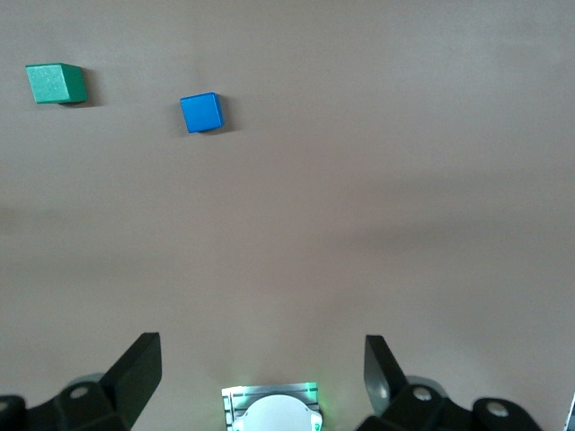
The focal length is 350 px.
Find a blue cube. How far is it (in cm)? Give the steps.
Pixel: (202, 111)
Opposite edges: (184, 117), (220, 108)
Apparent span = sqrt((220 - 184)**2 + (117 - 108)**2) = 37 px
Real span ~ 5.5 cm
Depth = focal length * real span / apparent span = 350 * 5.5 / 37 = 52.0 cm
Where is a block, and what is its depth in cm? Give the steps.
Pixel: (57, 83)
Opposite edges: (55, 63), (57, 102)
Apparent span = sqrt((57 - 55)**2 + (102 - 63)**2) = 39 px
Real span ~ 5.1 cm
Depth = focal length * real span / apparent span = 350 * 5.1 / 39 = 45.8 cm
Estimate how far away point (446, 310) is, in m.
0.682
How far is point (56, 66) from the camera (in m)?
0.469
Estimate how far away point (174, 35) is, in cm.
51.0
